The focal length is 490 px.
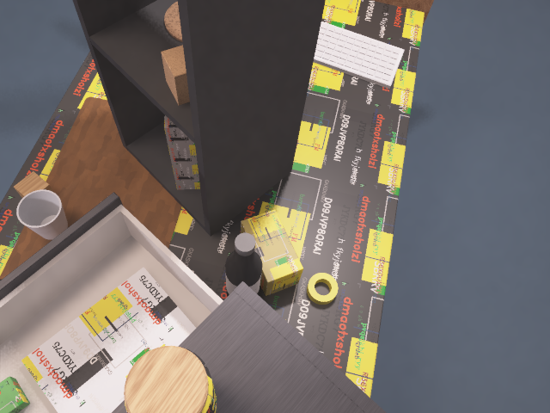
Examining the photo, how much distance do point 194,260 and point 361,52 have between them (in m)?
0.656

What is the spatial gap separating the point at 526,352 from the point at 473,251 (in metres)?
0.380

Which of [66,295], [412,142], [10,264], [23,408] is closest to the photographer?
[23,408]

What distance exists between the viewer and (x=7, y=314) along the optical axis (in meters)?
0.659

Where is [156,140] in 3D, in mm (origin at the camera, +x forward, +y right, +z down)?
(1032, -249, -139)

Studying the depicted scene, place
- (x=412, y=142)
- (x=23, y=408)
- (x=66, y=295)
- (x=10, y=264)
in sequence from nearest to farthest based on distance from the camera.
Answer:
(x=23, y=408), (x=66, y=295), (x=10, y=264), (x=412, y=142)

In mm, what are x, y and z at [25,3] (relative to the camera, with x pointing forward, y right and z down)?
(2230, -1139, -927)

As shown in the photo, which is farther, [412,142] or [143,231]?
[412,142]

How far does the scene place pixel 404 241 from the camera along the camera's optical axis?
1813mm

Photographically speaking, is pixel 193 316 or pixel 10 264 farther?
pixel 10 264

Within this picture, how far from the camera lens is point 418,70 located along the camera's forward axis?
2219 millimetres

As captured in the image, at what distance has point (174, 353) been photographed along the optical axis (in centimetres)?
44.1

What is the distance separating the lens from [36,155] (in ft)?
3.326

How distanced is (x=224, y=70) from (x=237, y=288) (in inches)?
10.76

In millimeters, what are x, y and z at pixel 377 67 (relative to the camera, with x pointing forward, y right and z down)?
(1181, 248, -335)

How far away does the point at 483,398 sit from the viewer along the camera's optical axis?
157.3 cm

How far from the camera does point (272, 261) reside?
0.858 metres

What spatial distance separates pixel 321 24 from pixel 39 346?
37.99 inches

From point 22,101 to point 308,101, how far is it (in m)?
1.395

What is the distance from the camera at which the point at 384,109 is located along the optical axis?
44.87 inches

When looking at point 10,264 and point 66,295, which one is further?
point 10,264

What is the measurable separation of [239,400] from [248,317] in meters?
0.098

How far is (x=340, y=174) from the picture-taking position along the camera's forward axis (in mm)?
1048
